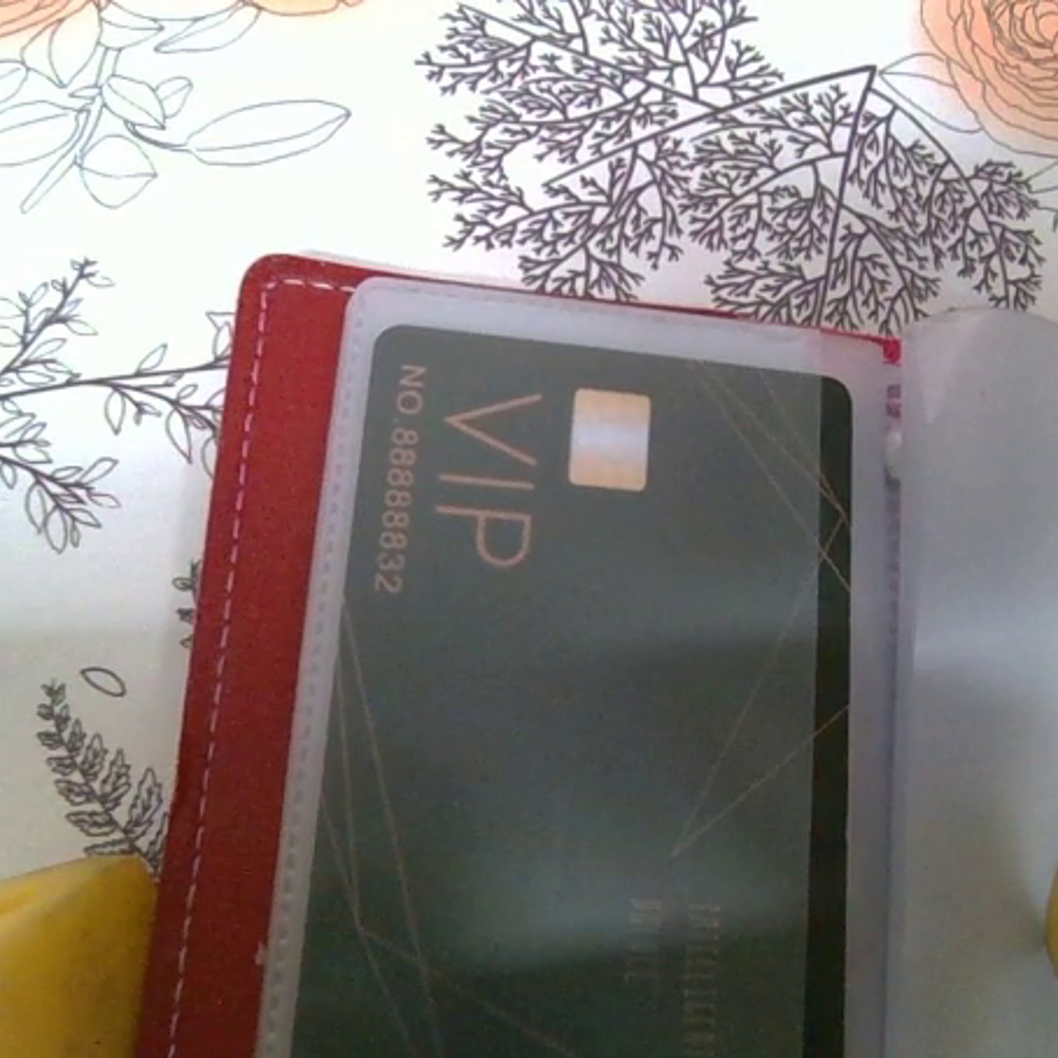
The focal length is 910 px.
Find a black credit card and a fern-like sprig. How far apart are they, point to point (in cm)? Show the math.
Black credit card: at (581, 875), depth ≈ 9.3 cm
Fern-like sprig: at (120, 814), depth ≈ 9.7 cm
Difference across the image ≈ 5.0 cm
Depth difference = 9.7 - 9.3 = 0.4 cm
Straight-line distance = sqrt(difference across the image^2 + depth difference^2) = sqrt(5.0^2 + 0.4^2) = 5.0 cm
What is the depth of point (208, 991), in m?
0.090
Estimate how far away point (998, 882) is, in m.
0.096
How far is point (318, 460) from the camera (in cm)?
10.0
